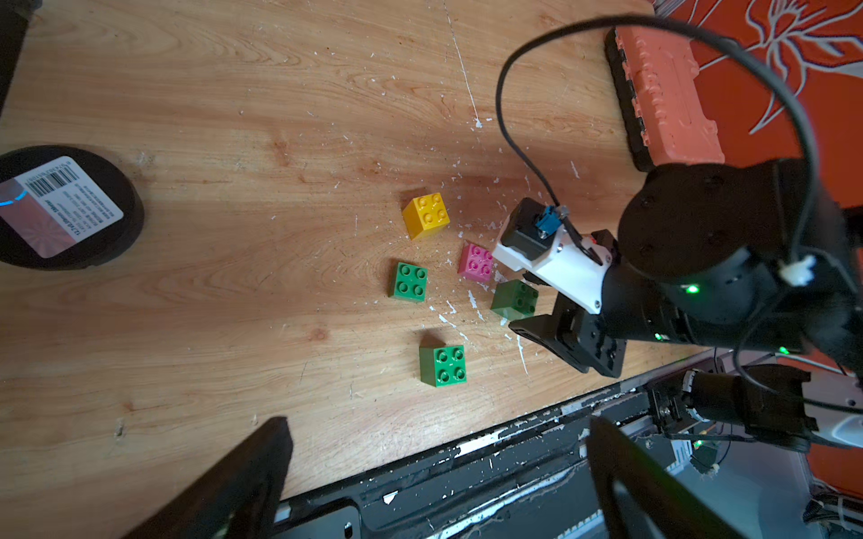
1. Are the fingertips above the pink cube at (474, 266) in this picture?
No
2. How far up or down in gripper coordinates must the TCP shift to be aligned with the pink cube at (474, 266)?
2.6 inches down
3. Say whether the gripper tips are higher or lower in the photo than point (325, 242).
Lower
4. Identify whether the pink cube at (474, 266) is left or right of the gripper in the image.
Right
